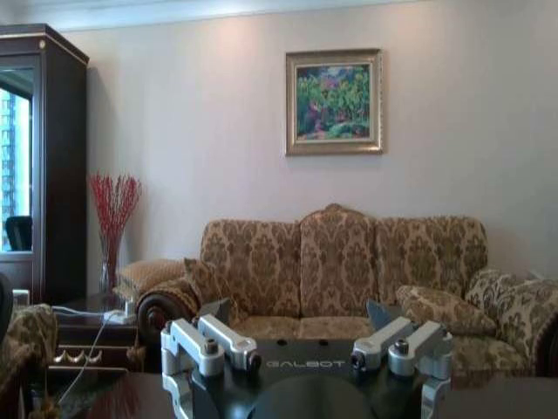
Question: In terms of depth, which comes first from the camera: the spot at pixel x=37, y=209 or the spot at pixel x=510, y=328?
Answer: the spot at pixel x=510, y=328

Question: Can you tell how far the spot at pixel x=245, y=147 is from the camera?
Answer: 7.8 ft

Question: Given the spot at pixel x=53, y=330 and the spot at pixel x=399, y=33, return the one closer to the camera.
Answer: the spot at pixel x=53, y=330

